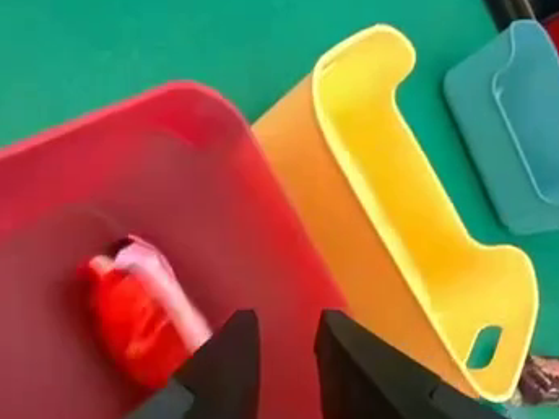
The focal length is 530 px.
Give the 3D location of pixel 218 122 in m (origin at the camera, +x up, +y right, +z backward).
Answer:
(0.023, -0.017, -0.144)

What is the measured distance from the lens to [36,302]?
150mm

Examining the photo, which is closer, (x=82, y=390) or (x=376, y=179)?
(x=82, y=390)

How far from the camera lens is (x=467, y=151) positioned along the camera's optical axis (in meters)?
0.418

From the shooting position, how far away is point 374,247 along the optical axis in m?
0.192

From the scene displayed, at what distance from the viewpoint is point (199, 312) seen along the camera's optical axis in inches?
6.58

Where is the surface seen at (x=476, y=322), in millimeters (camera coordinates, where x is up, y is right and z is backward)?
(-57, 97, -270)

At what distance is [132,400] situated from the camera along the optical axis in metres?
0.160

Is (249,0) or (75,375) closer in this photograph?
(75,375)

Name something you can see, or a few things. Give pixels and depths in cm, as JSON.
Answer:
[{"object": "red-wrapped candy", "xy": [134, 309], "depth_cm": 15.0}, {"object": "red tray", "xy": [25, 155], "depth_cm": 10.6}]

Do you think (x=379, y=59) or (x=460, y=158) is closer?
(x=379, y=59)

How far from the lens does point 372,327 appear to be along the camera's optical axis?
21.0 cm

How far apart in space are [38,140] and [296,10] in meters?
0.236

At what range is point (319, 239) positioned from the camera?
0.671ft

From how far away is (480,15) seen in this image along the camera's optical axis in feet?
1.766

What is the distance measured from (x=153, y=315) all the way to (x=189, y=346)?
0.014 m

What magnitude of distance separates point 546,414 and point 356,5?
0.309m

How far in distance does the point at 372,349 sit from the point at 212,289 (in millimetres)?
96
